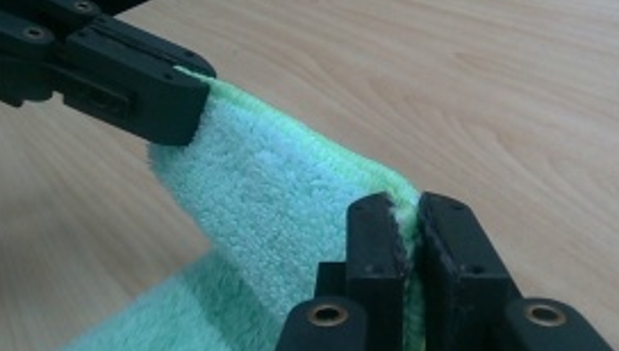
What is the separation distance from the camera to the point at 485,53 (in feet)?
1.00

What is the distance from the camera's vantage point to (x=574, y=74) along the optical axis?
0.27 metres

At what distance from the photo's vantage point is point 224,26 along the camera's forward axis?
42.6cm

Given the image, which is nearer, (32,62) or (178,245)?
(32,62)

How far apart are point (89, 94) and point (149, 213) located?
11.9cm

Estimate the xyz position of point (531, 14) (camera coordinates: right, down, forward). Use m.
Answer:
(0.153, -0.111, 0.332)

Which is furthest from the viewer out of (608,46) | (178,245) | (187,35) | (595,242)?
(187,35)

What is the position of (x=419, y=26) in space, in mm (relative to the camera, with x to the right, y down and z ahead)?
(79, -106, 353)

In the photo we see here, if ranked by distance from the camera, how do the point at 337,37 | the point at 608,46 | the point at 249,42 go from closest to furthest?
1. the point at 608,46
2. the point at 337,37
3. the point at 249,42

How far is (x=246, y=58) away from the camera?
371mm

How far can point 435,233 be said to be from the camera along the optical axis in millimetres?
84

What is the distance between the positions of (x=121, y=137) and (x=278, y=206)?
231 mm

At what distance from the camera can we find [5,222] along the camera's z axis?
28.3cm

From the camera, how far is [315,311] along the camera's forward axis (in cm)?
6.7

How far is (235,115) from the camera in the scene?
0.482 feet

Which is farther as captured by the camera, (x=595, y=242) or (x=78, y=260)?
(x=78, y=260)

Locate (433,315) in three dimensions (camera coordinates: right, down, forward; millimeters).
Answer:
(21, 24, 82)

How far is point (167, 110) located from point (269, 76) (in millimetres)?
197

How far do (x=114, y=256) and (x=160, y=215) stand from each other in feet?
0.10

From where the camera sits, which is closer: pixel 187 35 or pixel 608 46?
pixel 608 46

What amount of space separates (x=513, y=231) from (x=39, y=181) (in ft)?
0.87

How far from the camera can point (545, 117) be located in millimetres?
247

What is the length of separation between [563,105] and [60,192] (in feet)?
0.92
